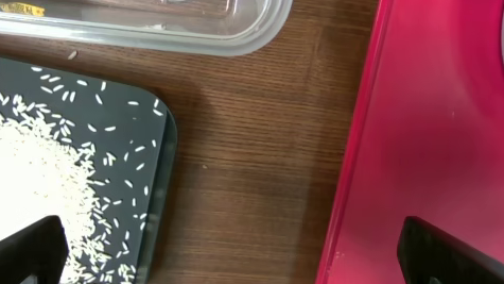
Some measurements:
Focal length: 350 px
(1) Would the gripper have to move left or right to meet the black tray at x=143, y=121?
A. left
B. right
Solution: A
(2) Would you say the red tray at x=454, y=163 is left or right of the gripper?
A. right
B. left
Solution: A
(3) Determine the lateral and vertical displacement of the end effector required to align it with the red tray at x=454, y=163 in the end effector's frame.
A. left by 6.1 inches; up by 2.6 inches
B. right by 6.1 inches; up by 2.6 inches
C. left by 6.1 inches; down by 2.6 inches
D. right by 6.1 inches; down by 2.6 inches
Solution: D
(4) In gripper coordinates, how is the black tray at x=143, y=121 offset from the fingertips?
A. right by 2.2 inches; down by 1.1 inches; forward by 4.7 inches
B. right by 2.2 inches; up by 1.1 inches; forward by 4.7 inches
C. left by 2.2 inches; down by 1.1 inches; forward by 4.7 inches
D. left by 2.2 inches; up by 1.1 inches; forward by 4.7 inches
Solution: C
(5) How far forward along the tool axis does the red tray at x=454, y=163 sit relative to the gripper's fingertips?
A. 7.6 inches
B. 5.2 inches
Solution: B
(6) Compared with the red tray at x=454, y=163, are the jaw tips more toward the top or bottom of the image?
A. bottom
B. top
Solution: A
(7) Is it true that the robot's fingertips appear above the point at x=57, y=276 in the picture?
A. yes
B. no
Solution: A
